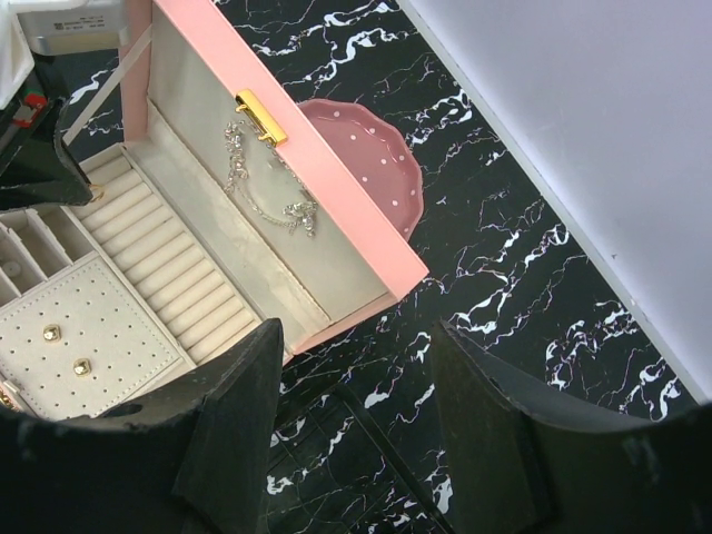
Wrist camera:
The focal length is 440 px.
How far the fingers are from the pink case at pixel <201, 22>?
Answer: 18.0 centimeters
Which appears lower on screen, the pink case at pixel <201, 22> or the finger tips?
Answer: the finger tips
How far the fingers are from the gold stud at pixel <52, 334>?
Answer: 28.0 centimeters
